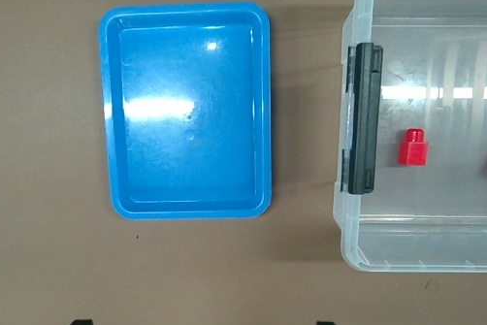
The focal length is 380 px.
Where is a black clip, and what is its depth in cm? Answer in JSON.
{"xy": [361, 119], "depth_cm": 45.0}
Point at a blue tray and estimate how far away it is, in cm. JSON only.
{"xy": [187, 111], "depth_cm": 62.0}
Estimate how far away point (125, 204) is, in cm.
63.4
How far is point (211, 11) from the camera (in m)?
0.56
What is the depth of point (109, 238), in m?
0.67
